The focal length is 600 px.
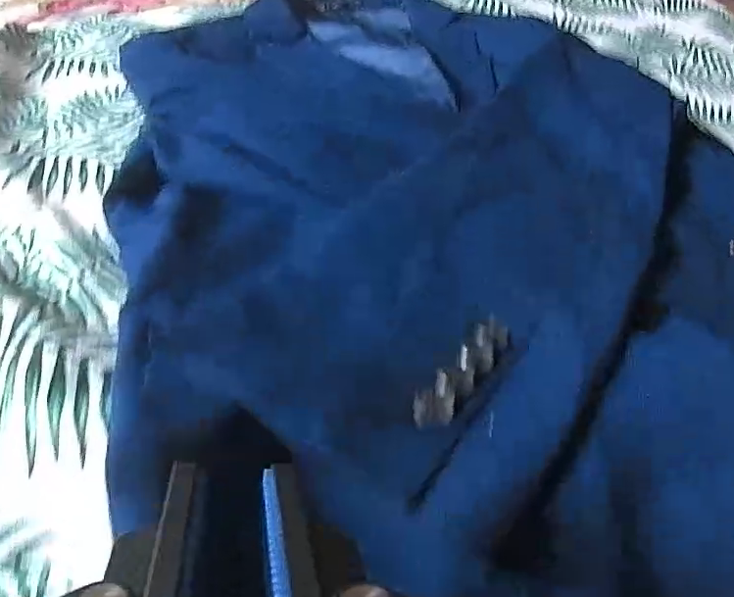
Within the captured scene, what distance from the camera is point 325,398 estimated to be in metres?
0.192

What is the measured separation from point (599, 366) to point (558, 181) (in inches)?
6.35

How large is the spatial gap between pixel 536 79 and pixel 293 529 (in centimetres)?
44.3

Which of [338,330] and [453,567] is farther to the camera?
[338,330]

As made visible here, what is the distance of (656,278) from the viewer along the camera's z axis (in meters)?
0.271

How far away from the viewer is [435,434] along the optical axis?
0.189 meters

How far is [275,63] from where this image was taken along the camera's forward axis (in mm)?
474

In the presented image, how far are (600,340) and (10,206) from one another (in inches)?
12.44

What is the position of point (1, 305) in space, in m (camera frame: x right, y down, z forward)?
(-0.163, 0.002, 0.236)

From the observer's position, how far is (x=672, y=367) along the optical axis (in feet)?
0.699

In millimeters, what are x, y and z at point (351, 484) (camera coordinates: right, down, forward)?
(-3, 54, 171)

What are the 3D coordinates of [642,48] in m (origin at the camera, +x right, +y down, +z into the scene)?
(0.323, -0.277, 0.588)

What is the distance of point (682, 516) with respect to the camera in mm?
174

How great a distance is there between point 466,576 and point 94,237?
9.85 inches

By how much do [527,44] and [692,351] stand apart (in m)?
0.378

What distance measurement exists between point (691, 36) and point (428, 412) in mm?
677

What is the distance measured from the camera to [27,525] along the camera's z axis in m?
0.171

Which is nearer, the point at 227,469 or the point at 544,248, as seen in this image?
the point at 227,469

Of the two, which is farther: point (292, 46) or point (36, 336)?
point (292, 46)

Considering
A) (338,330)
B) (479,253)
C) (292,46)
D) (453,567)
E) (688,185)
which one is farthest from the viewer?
(292,46)

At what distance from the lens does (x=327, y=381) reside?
197 millimetres

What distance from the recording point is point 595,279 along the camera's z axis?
0.849 feet

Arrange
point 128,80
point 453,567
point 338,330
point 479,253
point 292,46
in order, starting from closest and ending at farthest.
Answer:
point 453,567, point 338,330, point 479,253, point 128,80, point 292,46
